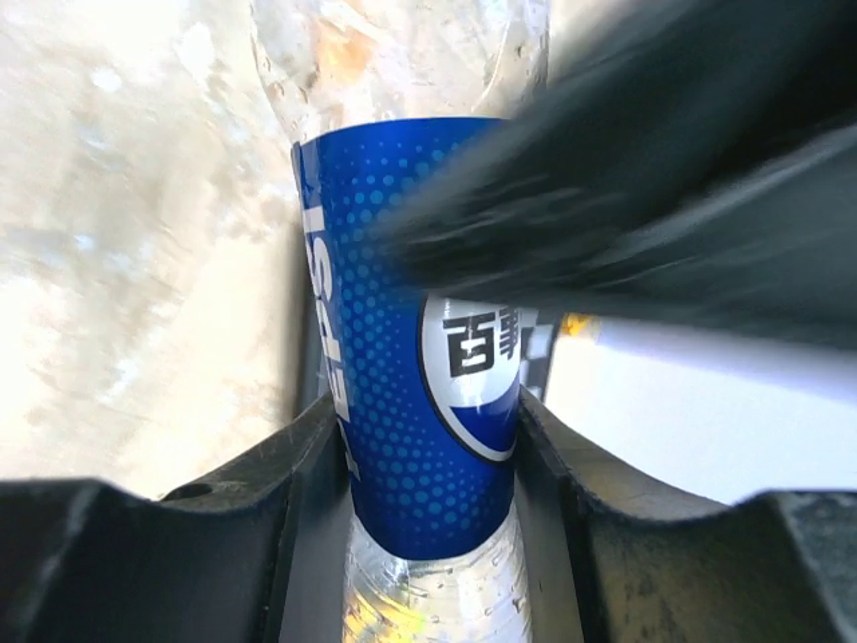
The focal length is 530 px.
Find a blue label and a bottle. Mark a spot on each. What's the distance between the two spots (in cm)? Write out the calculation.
Blue label: pixel (421, 369), depth ≈ 9.3 cm
Bottle: pixel (379, 86), depth ≈ 8.6 cm
Offset across the image ≈ 4.7 cm
Depth offset = 9.3 − 8.6 = 0.7 cm
Total distance = √(offset across the image² + depth offset²) = √(4.7² + 0.7²) = 4.8 cm
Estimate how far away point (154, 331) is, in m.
0.287
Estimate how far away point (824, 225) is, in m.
0.061
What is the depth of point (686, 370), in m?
0.650
